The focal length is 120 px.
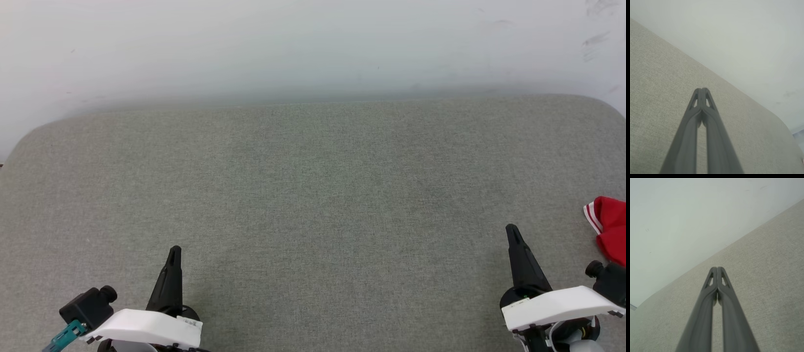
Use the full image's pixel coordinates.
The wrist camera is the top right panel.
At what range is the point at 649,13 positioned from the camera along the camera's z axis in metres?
0.45

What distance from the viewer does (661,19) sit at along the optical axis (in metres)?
0.47

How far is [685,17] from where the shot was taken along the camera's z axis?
0.48 metres

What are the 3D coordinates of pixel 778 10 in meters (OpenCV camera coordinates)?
(0.265, -0.329, 0.507)

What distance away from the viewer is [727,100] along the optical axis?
0.37 meters

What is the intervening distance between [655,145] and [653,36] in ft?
1.02

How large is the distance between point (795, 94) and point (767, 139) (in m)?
0.60

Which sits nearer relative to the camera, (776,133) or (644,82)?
(644,82)

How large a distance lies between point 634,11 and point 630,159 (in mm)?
564

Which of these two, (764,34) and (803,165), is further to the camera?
(764,34)

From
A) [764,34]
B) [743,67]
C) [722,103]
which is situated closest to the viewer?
[722,103]

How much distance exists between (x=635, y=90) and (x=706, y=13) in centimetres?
44.7

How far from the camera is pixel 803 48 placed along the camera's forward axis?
2.066 feet

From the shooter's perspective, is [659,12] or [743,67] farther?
[743,67]

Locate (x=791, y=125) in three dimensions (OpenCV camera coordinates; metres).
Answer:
(0.631, 0.321, 1.049)

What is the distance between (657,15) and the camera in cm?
46.4

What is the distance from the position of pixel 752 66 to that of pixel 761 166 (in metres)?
0.50

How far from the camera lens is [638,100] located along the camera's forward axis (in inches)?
6.86

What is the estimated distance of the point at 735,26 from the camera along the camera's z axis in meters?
0.53

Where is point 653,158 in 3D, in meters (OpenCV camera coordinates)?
(-0.081, 0.091, 0.145)

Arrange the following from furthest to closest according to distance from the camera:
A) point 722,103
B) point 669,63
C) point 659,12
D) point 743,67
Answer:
point 743,67 > point 659,12 > point 722,103 > point 669,63

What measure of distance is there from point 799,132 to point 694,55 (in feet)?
3.84

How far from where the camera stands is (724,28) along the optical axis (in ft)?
1.73
